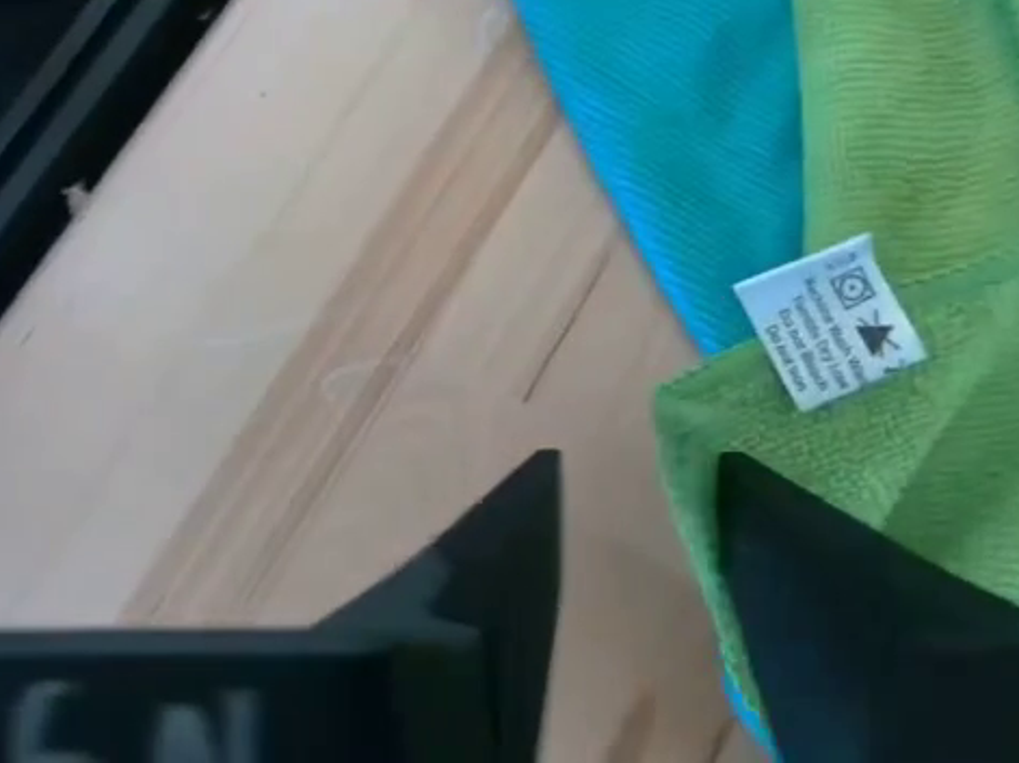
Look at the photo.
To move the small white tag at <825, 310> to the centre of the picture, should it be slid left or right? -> left
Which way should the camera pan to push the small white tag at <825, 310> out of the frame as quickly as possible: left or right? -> left
